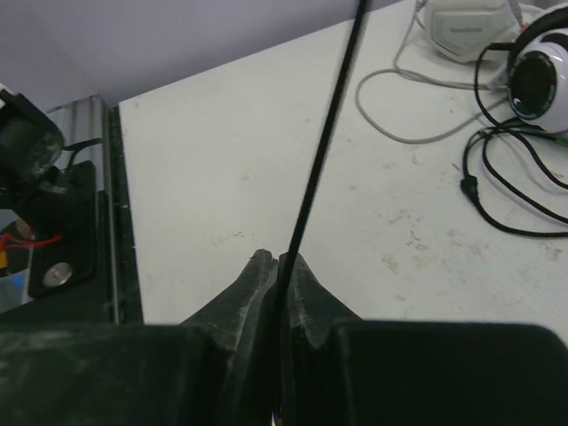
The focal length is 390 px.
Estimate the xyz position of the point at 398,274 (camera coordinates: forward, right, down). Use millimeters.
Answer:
(336, 100, 54)

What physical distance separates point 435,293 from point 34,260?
410 mm

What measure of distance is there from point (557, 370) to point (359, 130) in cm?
46.0

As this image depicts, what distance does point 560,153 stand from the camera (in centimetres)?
39.0

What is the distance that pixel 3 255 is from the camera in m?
0.42

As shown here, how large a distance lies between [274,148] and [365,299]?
0.758 feet

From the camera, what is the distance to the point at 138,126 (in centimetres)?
57.2

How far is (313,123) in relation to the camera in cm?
49.7

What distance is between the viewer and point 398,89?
513mm

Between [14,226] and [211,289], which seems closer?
[211,289]

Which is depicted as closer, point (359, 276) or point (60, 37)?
point (359, 276)

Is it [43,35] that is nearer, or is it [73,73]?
[43,35]

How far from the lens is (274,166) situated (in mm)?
458

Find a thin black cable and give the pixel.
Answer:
(314, 177)

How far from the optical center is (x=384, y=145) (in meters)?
0.45

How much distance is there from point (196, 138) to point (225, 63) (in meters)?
0.23

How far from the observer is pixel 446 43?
0.51 m

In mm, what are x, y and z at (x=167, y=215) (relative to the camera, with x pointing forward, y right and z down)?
(438, -132, 2)
